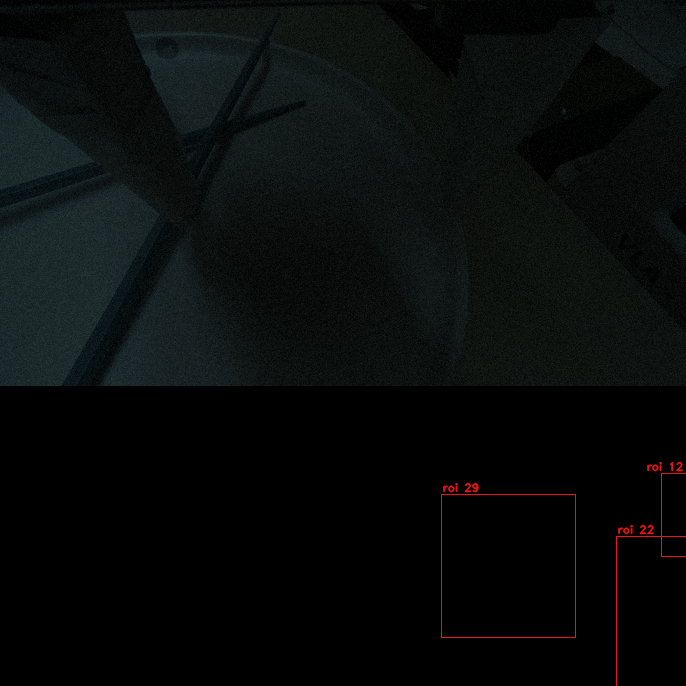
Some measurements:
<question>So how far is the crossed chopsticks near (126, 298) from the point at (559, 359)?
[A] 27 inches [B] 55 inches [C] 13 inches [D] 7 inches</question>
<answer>[D]</answer>
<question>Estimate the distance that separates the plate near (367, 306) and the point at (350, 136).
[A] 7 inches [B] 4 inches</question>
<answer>[B]</answer>
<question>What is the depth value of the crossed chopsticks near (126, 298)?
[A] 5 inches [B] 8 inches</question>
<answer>[A]</answer>
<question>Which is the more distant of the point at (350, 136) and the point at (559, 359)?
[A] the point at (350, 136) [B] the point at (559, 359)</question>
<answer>[A]</answer>
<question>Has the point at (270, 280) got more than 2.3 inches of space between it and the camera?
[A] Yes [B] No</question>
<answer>[A]</answer>
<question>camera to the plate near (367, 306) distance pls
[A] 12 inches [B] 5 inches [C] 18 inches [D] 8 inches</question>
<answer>[B]</answer>
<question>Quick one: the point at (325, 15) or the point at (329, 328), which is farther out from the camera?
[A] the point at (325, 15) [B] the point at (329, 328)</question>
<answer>[A]</answer>
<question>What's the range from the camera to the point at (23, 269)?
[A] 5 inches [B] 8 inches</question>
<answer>[A]</answer>
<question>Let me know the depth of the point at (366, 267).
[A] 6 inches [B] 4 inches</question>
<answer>[A]</answer>
